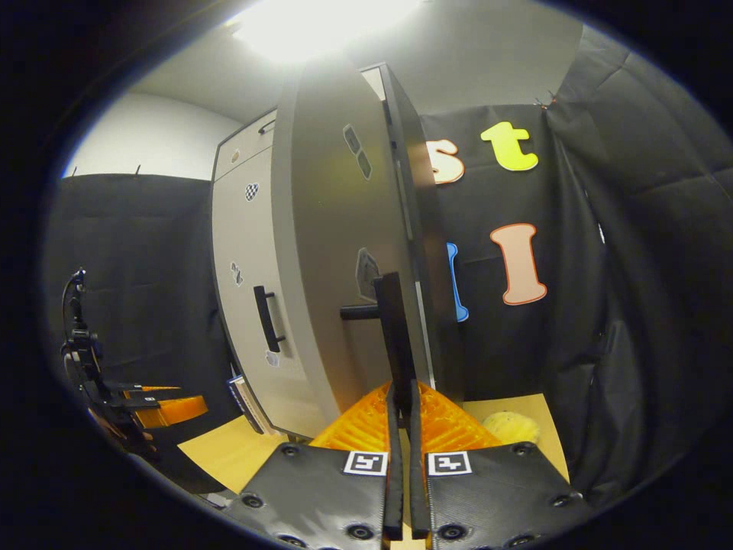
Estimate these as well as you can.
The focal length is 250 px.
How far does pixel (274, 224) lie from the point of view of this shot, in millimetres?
Its depth is about 114 millimetres.
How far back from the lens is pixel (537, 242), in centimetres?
67.6 centimetres or so.
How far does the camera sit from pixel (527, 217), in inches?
Looks like 27.0 inches.
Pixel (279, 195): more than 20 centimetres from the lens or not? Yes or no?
no
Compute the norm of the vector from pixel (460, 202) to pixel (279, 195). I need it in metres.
Best guess: 0.796 metres.
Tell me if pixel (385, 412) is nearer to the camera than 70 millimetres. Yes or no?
no
